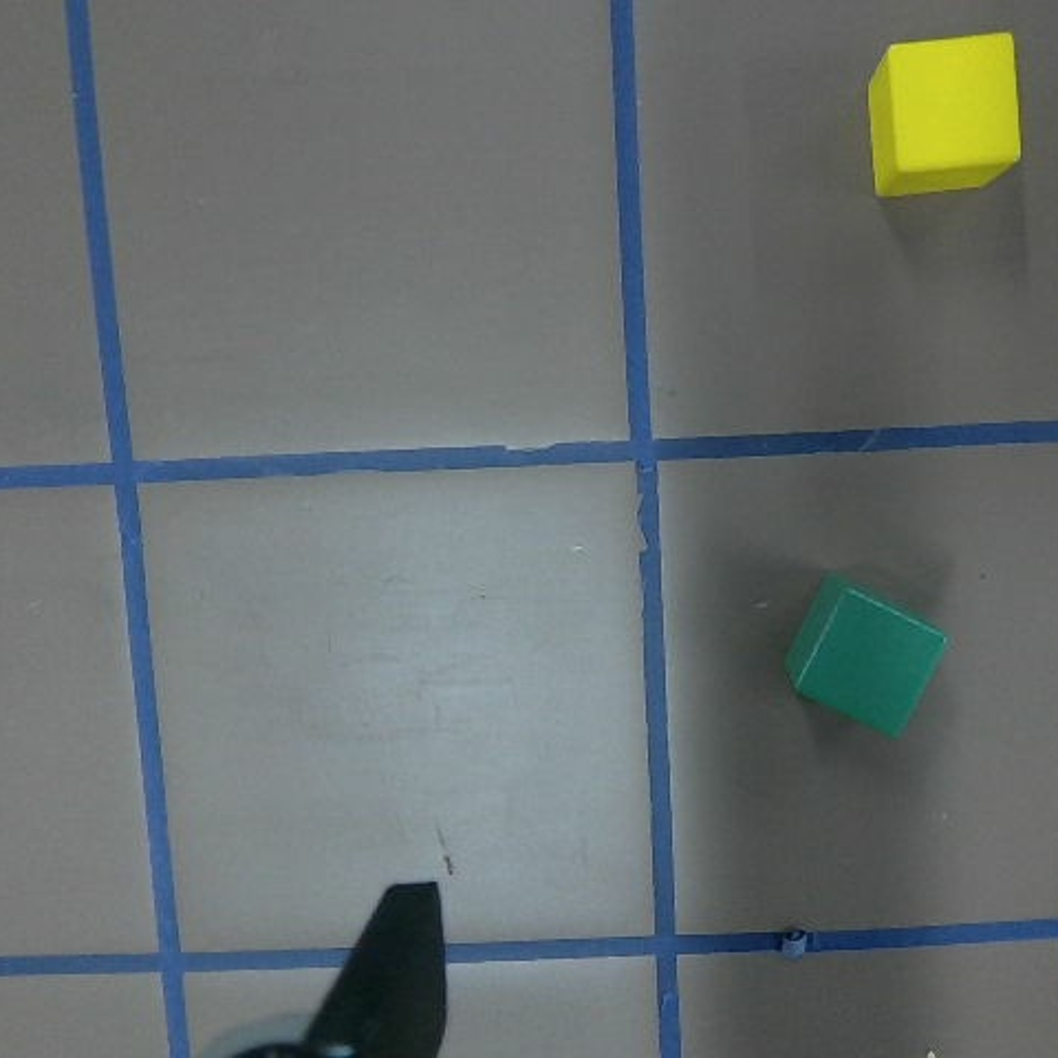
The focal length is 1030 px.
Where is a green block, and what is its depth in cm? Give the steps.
Pixel: (865, 660)
Endpoints: (838, 708), (890, 604)
Apparent size = sqrt((890 - 838)^2 + (708 - 604)^2) = 116 px
True size: about 5.2 cm
Depth = focal length * true size / apparent size = 1030 * 5.2 / 116 = 46.2 cm
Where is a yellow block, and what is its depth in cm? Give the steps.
Pixel: (942, 98)
Endpoints: (872, 119), (1017, 109)
Apparent size = sqrt((1017 - 872)^2 + (119 - 109)^2) = 145 px
True size: about 5.9 cm
Depth = focal length * true size / apparent size = 1030 * 5.9 / 145 = 41.9 cm
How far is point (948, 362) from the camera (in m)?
0.467
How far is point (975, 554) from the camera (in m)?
0.481
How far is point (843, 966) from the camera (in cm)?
51.9
